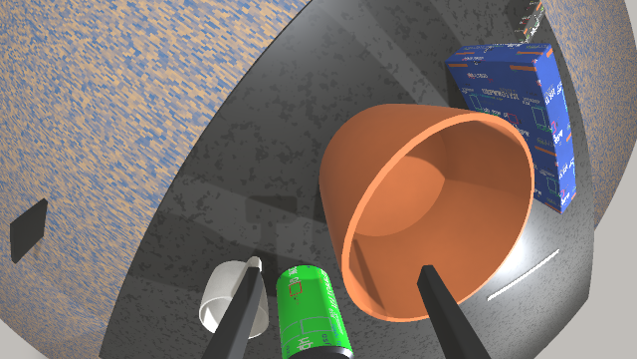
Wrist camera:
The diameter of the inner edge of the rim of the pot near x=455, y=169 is 0.162 m.
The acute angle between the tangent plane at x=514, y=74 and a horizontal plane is 90 deg.
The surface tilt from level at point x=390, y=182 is 0 deg.
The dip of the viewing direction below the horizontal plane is 66 deg.
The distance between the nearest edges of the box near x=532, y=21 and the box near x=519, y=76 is 0.099 m.
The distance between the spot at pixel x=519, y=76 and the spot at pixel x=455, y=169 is 0.130 m.
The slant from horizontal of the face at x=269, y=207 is 0 deg.
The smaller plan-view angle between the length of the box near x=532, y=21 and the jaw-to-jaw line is 52 deg.
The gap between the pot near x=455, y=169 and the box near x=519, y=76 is 0.042 m.
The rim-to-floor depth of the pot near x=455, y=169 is 0.118 m.
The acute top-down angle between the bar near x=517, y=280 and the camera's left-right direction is 13 deg.
